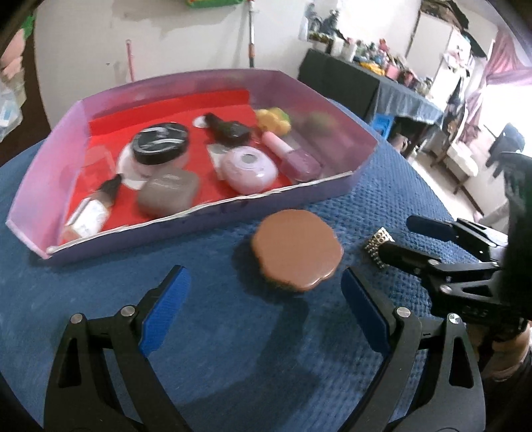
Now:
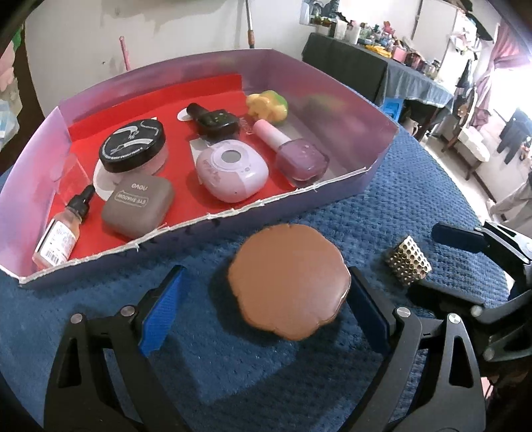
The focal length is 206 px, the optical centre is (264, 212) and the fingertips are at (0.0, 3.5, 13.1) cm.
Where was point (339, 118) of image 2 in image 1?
[332, 133]
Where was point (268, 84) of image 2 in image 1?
[272, 100]
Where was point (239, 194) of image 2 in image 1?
[256, 187]
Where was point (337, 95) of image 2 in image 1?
[332, 114]
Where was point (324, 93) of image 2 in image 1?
[321, 111]
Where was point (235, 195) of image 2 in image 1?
[252, 188]
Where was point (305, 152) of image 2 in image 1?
[305, 159]
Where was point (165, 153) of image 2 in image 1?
[188, 153]
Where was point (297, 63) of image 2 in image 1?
[299, 85]
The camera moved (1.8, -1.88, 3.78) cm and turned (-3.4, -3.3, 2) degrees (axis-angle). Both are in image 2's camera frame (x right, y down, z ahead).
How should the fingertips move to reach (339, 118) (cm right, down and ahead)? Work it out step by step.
In image 1: (332, 133)
Lens distortion: too large to triangulate
Depth by eye ~ 16.3 cm
Right of the camera ~ 6.8 cm
Down from the camera ~ -8.5 cm
Offset = (right, down, depth) - fingertips = (6.8, -8.5, 16.3) - (0.0, 3.5, 13.1) = (6.8, -12.0, 3.2) cm
Between the fingers? no
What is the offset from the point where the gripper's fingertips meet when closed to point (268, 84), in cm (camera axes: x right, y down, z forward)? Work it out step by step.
In image 1: (272, 100)
Lens distortion: too large to triangulate
Depth by eye ~ 25.9 cm
Right of the camera ~ 0.6 cm
Down from the camera ~ -18.8 cm
Offset = (right, down, depth) - fingertips = (0.6, -18.8, 25.9) - (0.0, 3.5, 13.1) = (0.6, -22.3, 12.8) cm
Between the fingers? no
